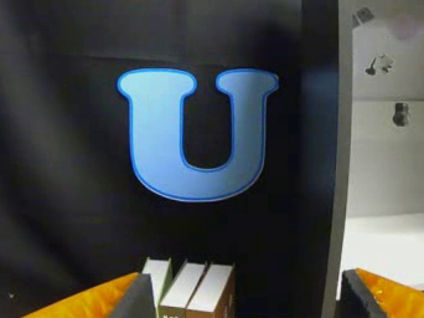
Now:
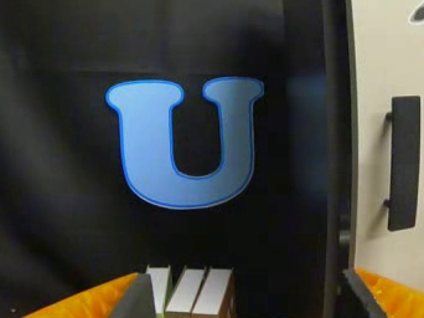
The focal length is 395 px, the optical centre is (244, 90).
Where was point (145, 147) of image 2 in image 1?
[155, 136]
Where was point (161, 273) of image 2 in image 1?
[161, 267]
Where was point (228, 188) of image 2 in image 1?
[236, 182]
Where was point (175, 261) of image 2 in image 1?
[176, 254]
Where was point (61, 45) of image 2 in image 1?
[75, 30]
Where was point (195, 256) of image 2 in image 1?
[197, 250]
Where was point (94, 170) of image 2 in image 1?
[102, 158]
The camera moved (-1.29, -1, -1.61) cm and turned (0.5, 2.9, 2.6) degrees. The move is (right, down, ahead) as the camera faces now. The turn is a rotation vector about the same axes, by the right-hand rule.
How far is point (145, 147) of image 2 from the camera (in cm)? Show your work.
In image 1: (155, 136)
Lens distortion: too large to triangulate
Depth by eye ≈ 80.0 cm
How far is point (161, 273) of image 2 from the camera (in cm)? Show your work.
In image 1: (161, 267)
Lens distortion: too large to triangulate
Depth by eye ≈ 59.3 cm
